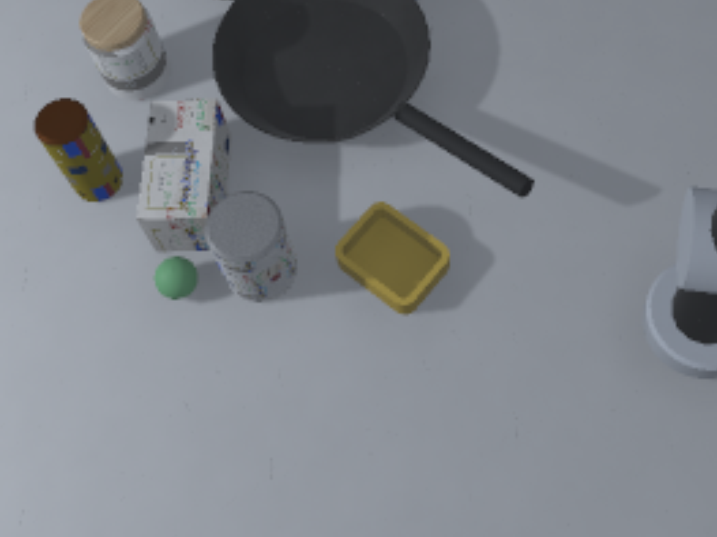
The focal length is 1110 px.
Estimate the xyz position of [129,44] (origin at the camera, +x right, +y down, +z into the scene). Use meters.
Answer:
(-0.239, -0.233, 1.155)

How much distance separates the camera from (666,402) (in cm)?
106.7

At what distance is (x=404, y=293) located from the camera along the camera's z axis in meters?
1.130

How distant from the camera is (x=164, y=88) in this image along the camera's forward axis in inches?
49.28

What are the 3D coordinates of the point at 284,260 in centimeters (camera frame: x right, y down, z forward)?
(-7.1, -0.9, 109.1)

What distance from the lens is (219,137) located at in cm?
115.6

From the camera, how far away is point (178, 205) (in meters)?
1.103

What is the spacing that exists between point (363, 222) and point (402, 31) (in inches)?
9.77

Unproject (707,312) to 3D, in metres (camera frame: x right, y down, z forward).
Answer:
(0.308, 0.038, 0.980)

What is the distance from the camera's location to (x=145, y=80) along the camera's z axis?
3.983 feet

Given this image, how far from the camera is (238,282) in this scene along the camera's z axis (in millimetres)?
1096

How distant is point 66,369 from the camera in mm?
1135

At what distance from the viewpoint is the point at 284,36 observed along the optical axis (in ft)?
4.134
